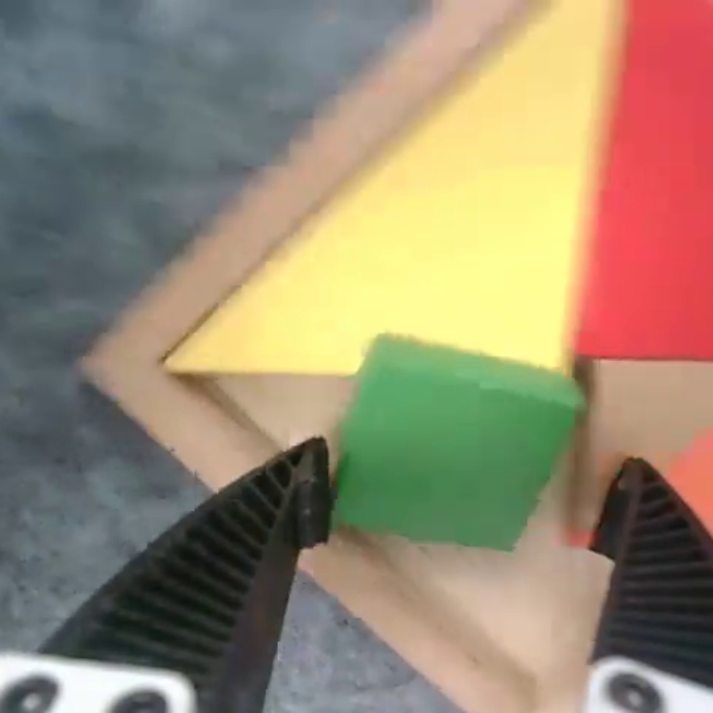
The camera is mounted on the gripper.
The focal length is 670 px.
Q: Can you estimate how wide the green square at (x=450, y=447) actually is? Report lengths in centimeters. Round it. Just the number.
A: 4
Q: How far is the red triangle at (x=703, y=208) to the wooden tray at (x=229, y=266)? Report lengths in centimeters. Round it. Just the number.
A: 8
